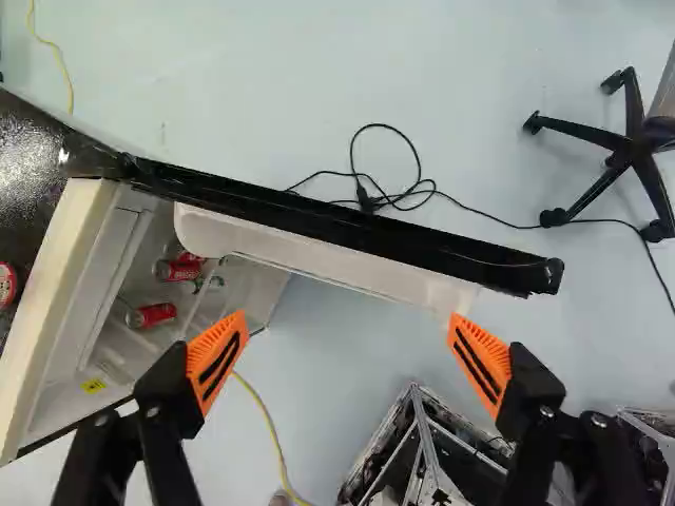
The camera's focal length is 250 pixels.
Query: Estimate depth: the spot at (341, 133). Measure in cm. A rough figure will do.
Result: 108cm
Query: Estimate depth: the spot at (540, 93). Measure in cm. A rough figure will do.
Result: 97cm
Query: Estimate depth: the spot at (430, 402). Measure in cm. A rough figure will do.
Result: 92cm
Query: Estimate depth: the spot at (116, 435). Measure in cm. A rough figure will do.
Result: 10cm
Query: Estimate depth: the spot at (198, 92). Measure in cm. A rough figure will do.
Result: 118cm
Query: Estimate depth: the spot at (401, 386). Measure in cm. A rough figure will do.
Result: 101cm
